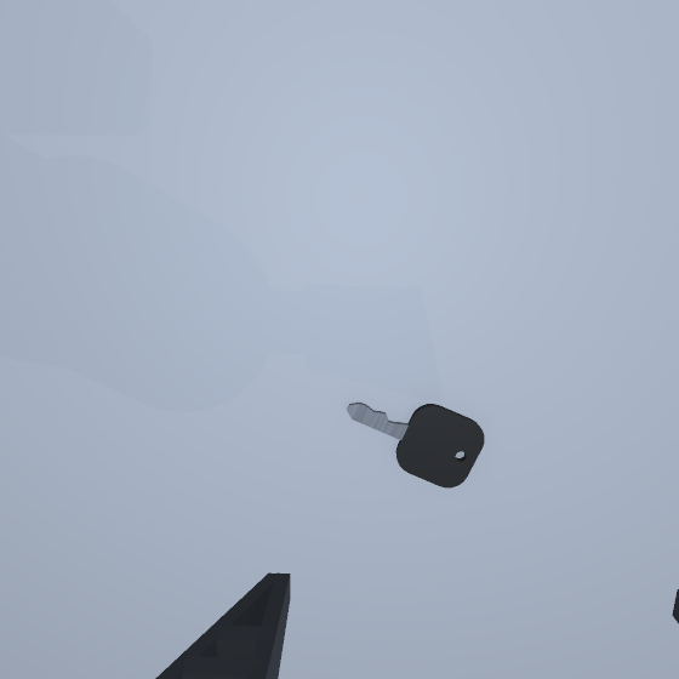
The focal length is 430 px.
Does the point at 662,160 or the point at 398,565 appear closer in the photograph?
the point at 662,160

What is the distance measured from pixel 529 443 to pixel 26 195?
0.669 ft

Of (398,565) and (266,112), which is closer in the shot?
(266,112)

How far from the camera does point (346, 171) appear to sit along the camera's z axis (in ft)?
0.48

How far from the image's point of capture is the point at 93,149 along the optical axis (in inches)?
5.89

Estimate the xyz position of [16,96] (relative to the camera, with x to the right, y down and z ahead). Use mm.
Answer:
(-112, -84, 148)

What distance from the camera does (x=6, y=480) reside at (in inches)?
6.86

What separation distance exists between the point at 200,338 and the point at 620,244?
151mm

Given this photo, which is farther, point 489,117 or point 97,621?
point 97,621

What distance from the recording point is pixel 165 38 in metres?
0.14

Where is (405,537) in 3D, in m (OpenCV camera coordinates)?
(0.026, 0.078, 0.168)

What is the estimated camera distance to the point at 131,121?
0.15m

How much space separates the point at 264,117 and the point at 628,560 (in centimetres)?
21.1

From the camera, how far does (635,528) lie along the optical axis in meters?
0.16

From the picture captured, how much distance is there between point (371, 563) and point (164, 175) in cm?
16.6

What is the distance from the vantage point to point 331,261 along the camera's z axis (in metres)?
0.15

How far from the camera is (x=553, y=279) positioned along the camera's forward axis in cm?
14.8
